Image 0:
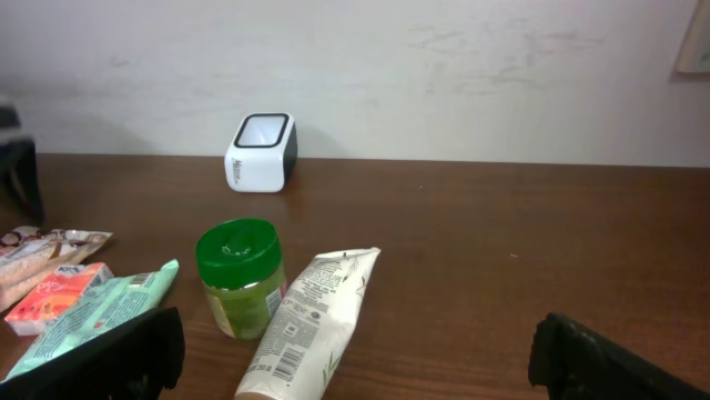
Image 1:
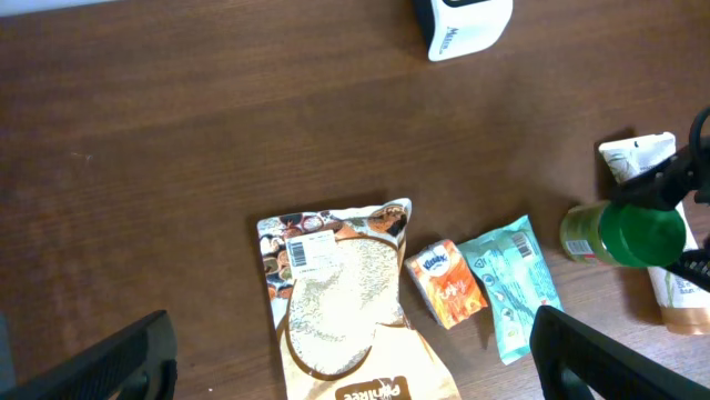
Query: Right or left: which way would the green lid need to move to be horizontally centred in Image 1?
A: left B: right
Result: A
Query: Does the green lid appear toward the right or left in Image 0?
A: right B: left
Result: B
